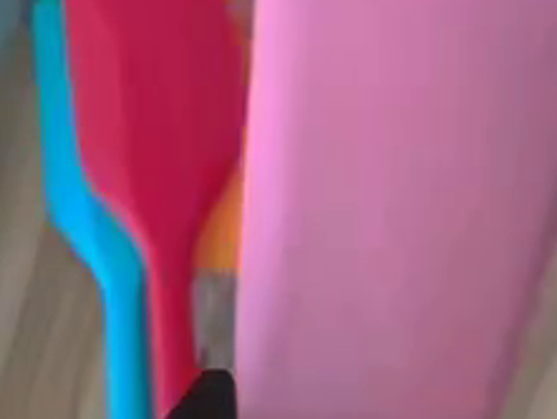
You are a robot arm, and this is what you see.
I'm checking: the spot at 218,281 further than 0.15 metres from the camera?
(A) Yes
(B) No
Answer: (A)
What's the distance to the spot at 167,190 from the camera position?
(A) 0.13 metres
(B) 0.09 metres
(C) 0.19 metres
(D) 0.06 metres
Answer: (C)
Give me the range from the camera to the spot at 137,127.
(A) 0.12 metres
(B) 0.19 metres
Answer: (B)
Please tell me the depth of the spot at 84,124 as seen from the camera.
(A) 0.19 metres
(B) 0.46 metres
(C) 0.71 metres
(D) 0.30 metres
Answer: (A)
how far is it the spot at 218,281 to the spot at 59,324
(A) 0.05 metres
(B) 0.09 metres
Answer: (A)
How far is the spot at 235,46 from me, looking through this camera?
(A) 0.13 metres
(B) 0.19 metres
(C) 0.05 metres
(D) 0.08 metres
Answer: (B)
Can you tell how far the spot at 59,324 is from the camera?
(A) 0.10 metres
(B) 0.44 metres
(C) 0.21 metres
Answer: (C)
